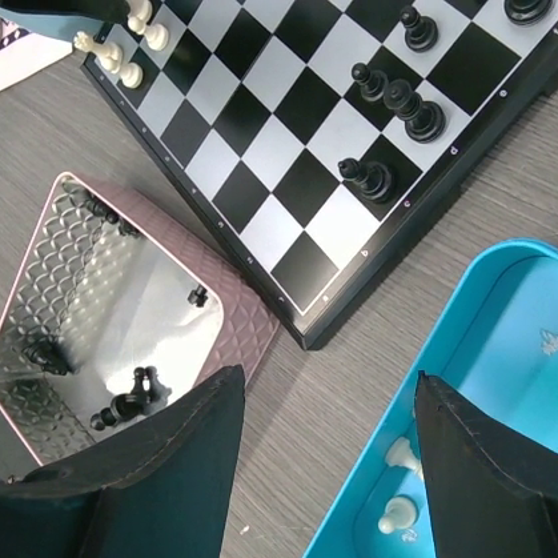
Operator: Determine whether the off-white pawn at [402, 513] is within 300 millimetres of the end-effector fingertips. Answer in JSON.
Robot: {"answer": true}
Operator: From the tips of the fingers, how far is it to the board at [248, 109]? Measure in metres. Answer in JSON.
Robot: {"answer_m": 0.210}
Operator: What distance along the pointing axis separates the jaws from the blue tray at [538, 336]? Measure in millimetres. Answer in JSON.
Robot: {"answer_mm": 63}
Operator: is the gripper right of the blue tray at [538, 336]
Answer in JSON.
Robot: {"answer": false}
